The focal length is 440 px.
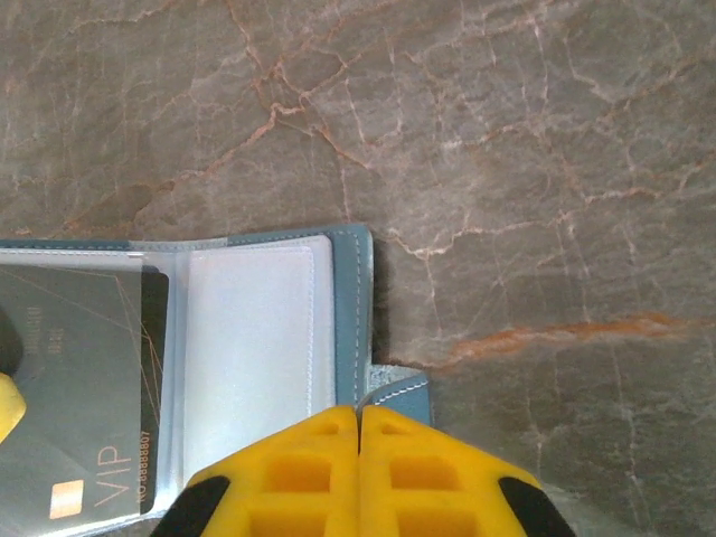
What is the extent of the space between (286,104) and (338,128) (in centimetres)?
2.4

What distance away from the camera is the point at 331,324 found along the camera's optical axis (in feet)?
0.424

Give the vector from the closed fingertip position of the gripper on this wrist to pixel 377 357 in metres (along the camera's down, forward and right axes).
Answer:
(-0.008, 0.037, 0.004)

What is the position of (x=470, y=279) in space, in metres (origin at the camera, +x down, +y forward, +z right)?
(0.004, 0.120, 0.030)

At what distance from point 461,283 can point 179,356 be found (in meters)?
0.103

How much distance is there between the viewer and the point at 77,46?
21.4 centimetres

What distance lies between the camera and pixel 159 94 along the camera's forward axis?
0.602ft

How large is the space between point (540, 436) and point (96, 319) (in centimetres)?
13.9

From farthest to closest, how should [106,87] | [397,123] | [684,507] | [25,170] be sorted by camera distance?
1. [25,170]
2. [106,87]
3. [397,123]
4. [684,507]

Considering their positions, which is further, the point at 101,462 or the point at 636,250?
the point at 101,462

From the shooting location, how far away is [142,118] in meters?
0.187

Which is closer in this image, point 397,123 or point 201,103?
point 397,123

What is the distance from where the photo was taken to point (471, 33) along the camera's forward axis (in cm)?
12.4

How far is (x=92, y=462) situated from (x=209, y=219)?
0.089m

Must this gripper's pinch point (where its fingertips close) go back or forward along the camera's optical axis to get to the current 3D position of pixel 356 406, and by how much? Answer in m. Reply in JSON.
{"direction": "forward", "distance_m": 0.030}

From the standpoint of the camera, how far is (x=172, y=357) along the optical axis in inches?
6.10

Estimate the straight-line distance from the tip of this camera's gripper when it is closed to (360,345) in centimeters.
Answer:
3.4

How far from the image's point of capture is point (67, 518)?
5.23 inches

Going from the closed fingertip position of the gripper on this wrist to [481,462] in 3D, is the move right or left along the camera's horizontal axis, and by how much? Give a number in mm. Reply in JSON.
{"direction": "right", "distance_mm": 18}

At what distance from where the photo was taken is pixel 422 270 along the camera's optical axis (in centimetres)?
12.6

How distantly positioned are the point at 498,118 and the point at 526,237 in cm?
3.4

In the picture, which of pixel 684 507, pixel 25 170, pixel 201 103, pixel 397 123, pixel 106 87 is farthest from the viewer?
pixel 25 170

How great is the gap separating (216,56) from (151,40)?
0.043m

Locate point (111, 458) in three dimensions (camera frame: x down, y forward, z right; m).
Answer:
(0.063, 0.141, -0.082)

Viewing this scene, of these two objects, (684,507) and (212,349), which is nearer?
(684,507)

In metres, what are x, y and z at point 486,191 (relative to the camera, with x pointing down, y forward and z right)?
(-0.020, 0.120, 0.034)

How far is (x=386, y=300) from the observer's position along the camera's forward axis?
0.130 meters
